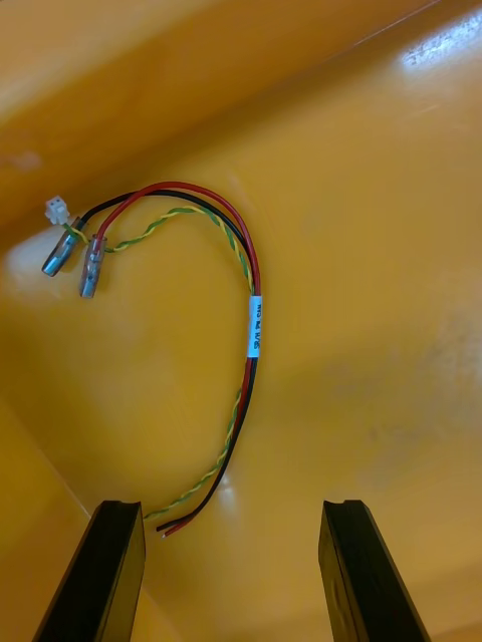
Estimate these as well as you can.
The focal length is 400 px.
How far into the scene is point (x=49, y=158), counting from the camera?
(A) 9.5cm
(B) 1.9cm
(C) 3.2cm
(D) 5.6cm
A
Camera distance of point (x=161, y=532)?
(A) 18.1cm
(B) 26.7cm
A
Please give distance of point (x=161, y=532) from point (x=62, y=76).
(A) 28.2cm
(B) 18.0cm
B
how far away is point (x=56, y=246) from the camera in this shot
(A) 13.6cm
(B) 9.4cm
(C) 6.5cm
A
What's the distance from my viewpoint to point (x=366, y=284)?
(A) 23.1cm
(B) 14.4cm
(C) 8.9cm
B
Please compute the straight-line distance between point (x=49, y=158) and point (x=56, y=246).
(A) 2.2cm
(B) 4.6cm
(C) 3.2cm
B
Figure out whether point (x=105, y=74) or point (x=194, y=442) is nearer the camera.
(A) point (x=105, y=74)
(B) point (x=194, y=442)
A
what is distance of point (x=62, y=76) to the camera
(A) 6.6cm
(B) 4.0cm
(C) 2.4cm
A
